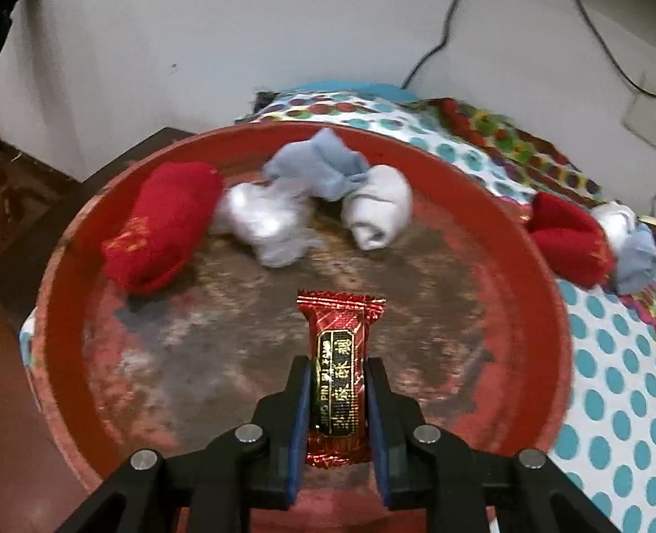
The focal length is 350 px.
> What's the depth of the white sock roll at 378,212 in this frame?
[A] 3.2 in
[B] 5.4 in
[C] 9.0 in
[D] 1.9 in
[C] 9.0 in
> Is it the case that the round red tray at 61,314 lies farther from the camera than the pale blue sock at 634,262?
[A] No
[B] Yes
[A] No
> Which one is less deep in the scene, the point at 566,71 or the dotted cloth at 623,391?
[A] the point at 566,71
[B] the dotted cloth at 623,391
[B] the dotted cloth at 623,391
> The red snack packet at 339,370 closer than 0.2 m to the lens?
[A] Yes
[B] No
[A] Yes
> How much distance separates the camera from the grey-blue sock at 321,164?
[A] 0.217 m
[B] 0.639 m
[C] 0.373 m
[A] 0.217 m
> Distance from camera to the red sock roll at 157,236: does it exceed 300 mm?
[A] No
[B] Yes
[A] No
